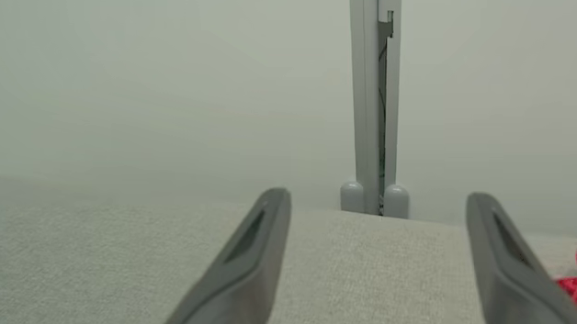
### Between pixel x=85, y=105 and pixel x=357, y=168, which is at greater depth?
pixel x=85, y=105

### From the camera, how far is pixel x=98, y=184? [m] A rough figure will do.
0.92 m

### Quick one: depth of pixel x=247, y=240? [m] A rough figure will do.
0.09 m

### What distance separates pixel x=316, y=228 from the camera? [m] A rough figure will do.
0.40 m

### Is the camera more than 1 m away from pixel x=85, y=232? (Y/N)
N

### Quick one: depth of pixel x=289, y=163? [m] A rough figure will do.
0.74 m

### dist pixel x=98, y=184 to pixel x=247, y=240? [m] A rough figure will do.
0.89 m

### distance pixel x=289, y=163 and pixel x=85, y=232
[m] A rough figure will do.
0.36 m

